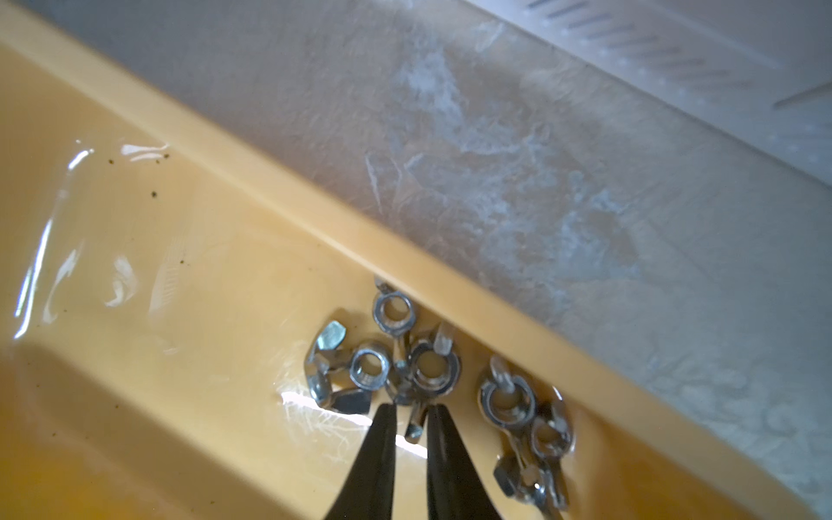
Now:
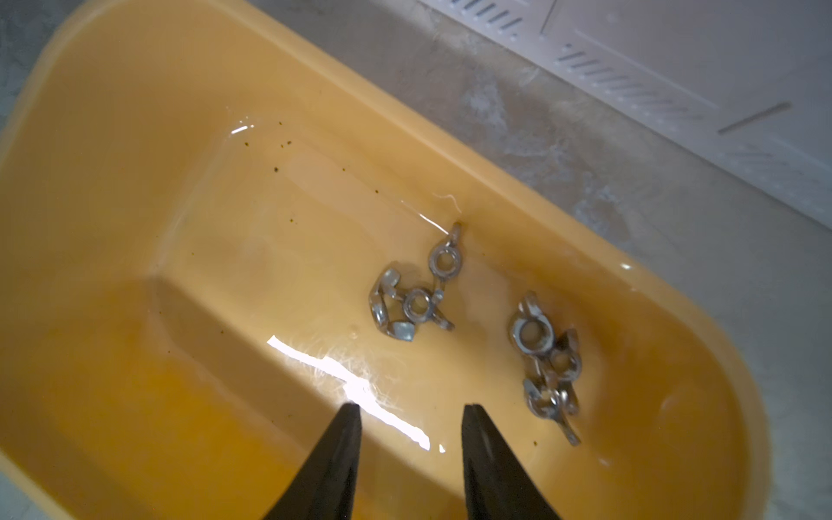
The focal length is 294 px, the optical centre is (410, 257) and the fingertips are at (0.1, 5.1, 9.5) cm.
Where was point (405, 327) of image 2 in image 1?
[353, 397]
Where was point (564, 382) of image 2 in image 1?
[550, 459]
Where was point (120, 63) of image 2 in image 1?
out of view
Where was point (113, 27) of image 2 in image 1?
out of view
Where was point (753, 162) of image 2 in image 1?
[821, 148]
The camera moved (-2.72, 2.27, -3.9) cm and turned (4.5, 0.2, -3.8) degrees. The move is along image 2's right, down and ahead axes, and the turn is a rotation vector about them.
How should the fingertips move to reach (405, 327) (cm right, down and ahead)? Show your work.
Match in image 1: (353, 397)
Lens distortion: small
Corrected for the turn = (353, 397) rotated by (-4.5, -0.2, 3.8) degrees = (339, 422)
Parallax in y = 422 - 327 = 95 px
Pixels from centre = 422 - 257 = 165 px
Depth = (focal length · move down - pixels from centre · move ahead) / parallax = (294 · 2.27 - 165 · (-3.9)) / 95 = (667.38 - (-643.5)) / 95 = 1310.88 / 95 = 13.8 cm
Right of the camera ≈ -0.3 cm
Down from the camera ≈ 3.0 cm
Offset = (right, down, depth) - fingertips = (-0.3, 3.0, 13.8) - (0.1, 5.1, 9.5) = (-0.4, -2.1, 4.3) cm
Between the fingers? no
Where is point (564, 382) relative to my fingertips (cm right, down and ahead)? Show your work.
Match in image 1: (550, 459)
Lens distortion: small
Corrected for the turn = (550, 459) rotated by (-4.5, -0.2, 3.8) degrees = (542, 504)
Parallax in y = 504 - 382 = 122 px
Pixels from centre = 504 - 257 = 247 px
Depth = (focal length · move down - pixels from centre · move ahead) / parallax = (294 · 2.27 - 247 · (-3.9)) / 122 = (667.38 - (-963.3)) / 122 = 1630.68 / 122 = 13.4 cm
Right of the camera ≈ 7.1 cm
Down from the camera ≈ 5.3 cm
Offset = (right, down, depth) - fingertips = (7.1, 5.3, 13.4) - (0.1, 5.1, 9.5) = (7.0, 0.2, 3.9) cm
Between the fingers? no
